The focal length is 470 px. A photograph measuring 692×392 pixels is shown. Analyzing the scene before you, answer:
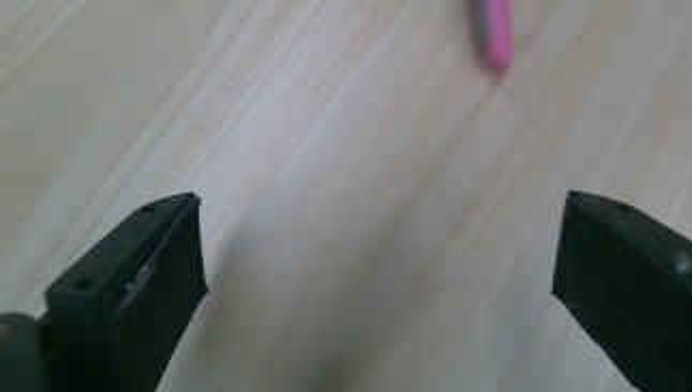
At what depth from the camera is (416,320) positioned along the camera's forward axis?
0.433ft

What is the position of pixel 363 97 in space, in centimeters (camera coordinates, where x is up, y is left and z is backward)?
(3.0, -0.5, -14.1)

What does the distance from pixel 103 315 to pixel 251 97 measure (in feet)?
0.293

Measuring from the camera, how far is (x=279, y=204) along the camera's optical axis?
0.133m

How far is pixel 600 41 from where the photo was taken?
0.500ft

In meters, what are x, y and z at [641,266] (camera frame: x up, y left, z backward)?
(-0.011, -0.047, -0.074)

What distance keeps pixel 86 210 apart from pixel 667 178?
6.84 inches

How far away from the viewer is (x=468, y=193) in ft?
0.457

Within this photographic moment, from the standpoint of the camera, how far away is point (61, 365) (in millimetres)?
62

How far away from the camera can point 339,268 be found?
0.433 ft

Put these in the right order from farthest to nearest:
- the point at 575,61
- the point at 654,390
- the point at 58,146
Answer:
the point at 575,61 → the point at 58,146 → the point at 654,390

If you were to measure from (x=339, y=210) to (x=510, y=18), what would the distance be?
3.33 inches

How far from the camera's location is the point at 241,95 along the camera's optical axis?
5.41 inches

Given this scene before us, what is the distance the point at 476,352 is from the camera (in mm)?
132

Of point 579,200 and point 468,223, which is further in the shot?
point 468,223

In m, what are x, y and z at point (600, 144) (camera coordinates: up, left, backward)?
(0.016, -0.079, -0.146)

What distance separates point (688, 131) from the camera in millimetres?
150

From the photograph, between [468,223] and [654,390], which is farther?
[468,223]

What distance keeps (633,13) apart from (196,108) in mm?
146

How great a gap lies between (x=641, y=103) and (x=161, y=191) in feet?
0.494

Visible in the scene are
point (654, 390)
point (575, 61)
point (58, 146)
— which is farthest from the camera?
point (575, 61)

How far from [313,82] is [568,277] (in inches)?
3.44

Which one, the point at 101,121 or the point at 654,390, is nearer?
the point at 654,390
